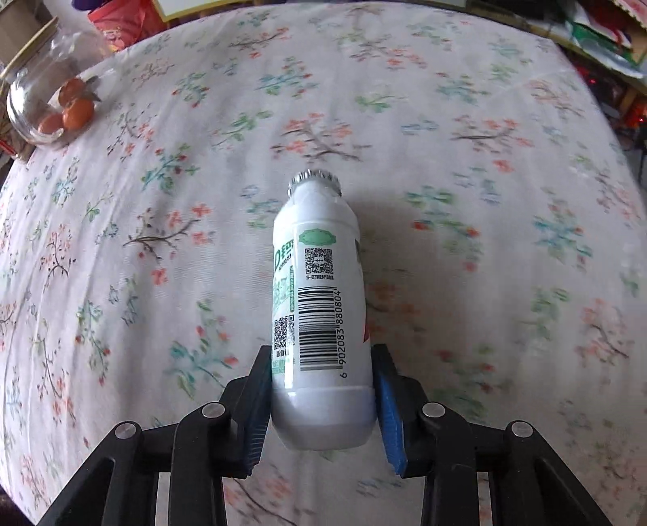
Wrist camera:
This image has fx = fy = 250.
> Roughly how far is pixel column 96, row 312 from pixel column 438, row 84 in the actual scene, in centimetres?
27.7 cm
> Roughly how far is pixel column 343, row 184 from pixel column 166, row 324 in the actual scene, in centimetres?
11.8 cm
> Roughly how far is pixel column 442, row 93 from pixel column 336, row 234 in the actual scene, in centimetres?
14.4 cm
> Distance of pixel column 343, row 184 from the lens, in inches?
5.5 in
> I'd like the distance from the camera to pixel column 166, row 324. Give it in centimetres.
12.8 cm
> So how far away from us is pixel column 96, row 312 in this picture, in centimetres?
13.1 cm
